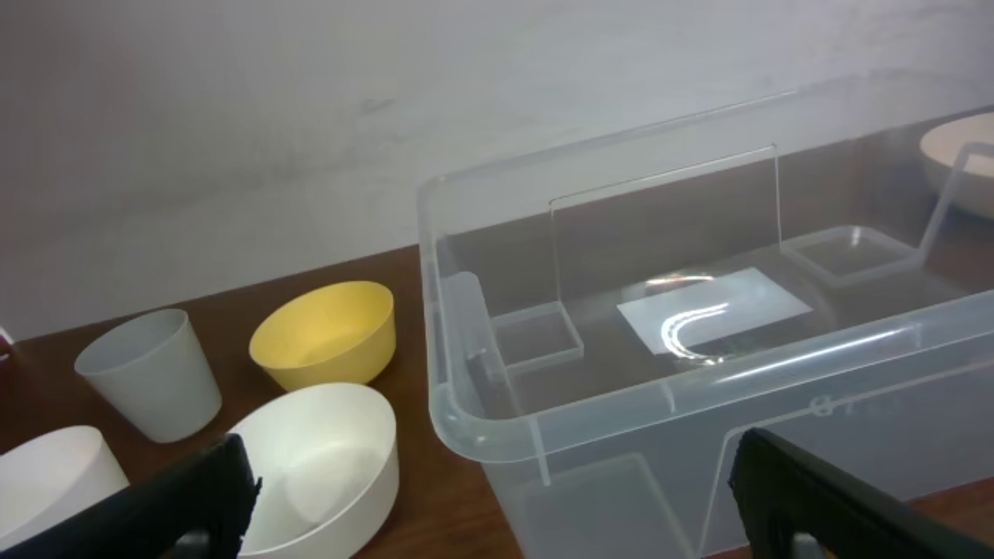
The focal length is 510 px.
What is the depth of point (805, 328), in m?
0.35
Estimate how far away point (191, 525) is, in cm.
7.7
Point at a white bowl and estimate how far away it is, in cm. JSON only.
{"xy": [319, 435], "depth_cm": 33.9}
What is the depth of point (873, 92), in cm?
39.0
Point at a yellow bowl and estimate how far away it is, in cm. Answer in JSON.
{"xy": [326, 339], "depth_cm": 44.6}
